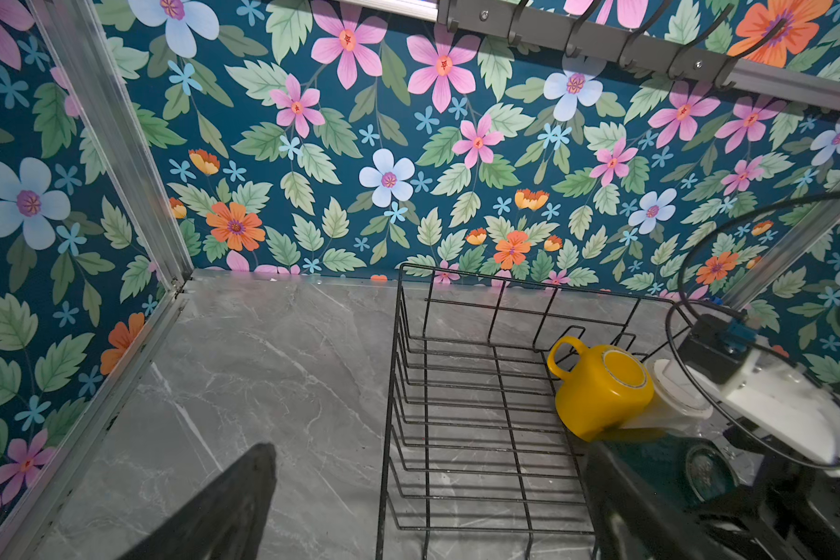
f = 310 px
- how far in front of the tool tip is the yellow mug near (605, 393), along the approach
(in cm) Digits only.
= 20.1
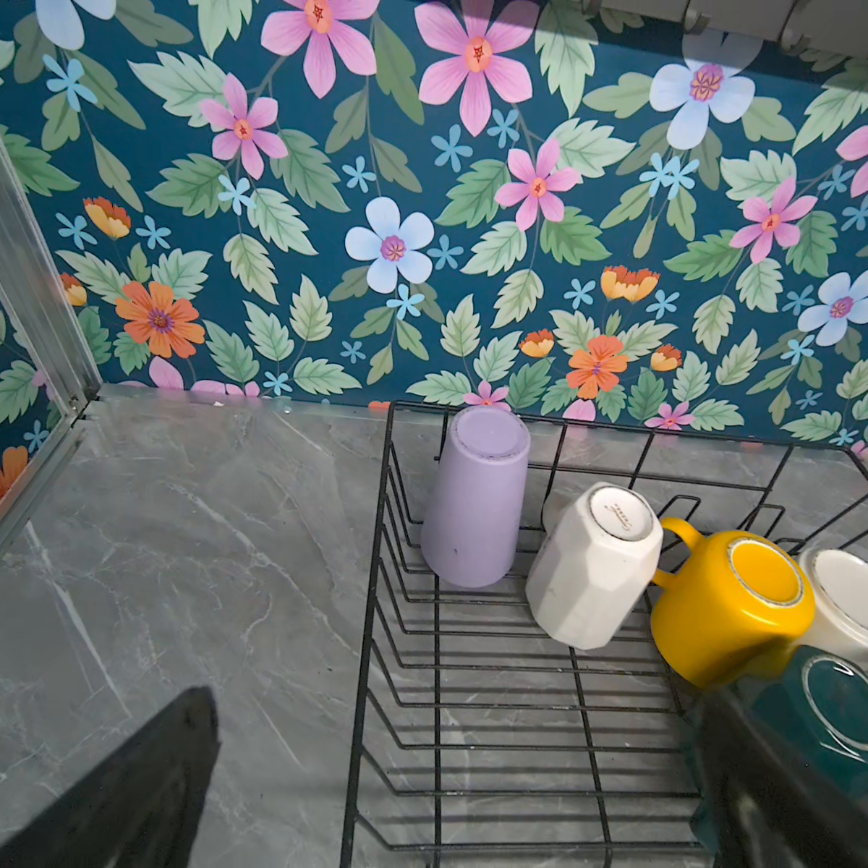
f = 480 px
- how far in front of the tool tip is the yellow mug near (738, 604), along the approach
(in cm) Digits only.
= 17.9
